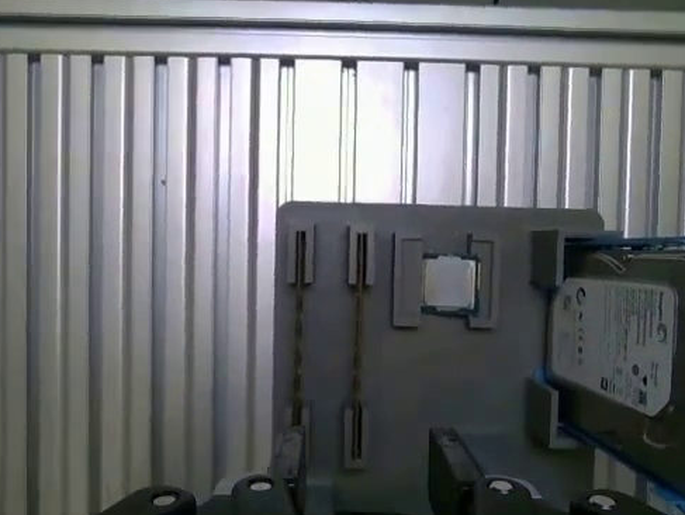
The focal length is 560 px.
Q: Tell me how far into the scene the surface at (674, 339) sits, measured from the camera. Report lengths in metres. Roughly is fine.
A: ~0.23 metres
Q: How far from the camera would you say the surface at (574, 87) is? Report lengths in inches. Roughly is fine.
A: ~14 inches
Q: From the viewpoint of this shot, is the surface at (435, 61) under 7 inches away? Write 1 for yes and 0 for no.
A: 0
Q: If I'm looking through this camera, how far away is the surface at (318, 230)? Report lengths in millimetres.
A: ~342 millimetres
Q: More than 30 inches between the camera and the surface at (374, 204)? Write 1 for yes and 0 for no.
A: 0
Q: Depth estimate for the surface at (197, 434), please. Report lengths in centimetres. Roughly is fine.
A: ~35 centimetres
